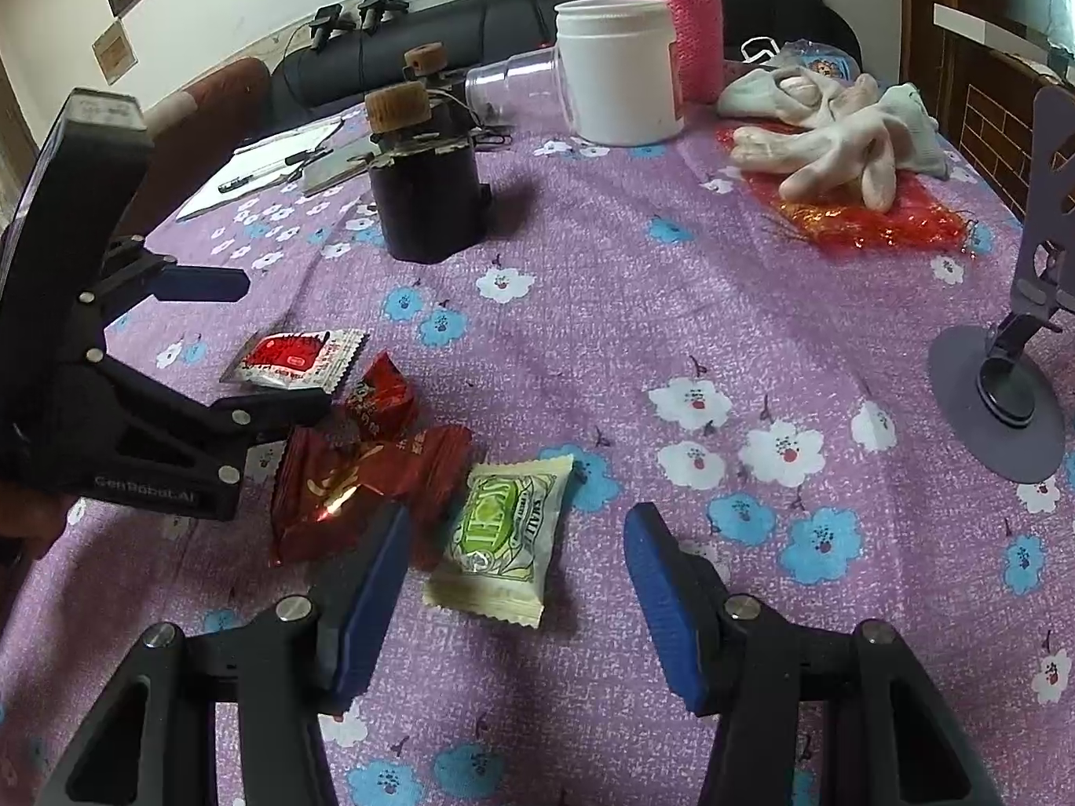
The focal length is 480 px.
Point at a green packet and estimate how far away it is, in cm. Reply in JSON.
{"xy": [491, 571], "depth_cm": 11.7}
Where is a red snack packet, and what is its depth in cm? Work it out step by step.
Pixel: (383, 401)
Opposite edges: (356, 420), (407, 383)
Span in pixels = √((407 - 356)² + (420 - 383)²) = 63 px
Actual span ≈ 2.4 cm
Distance from the camera = focal length × actual span / span in pixels = 480 × 2.4 / 63 = 18.3 cm
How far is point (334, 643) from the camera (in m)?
0.066
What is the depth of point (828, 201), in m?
0.205
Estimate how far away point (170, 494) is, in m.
0.116
